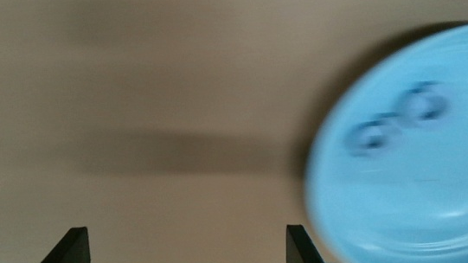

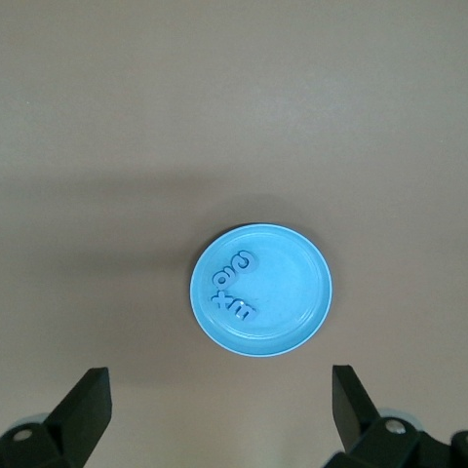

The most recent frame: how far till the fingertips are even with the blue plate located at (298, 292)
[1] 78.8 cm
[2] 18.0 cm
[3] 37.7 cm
3
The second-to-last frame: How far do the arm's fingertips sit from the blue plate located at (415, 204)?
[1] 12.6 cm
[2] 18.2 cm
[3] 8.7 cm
2
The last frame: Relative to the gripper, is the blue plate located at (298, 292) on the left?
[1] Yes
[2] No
2
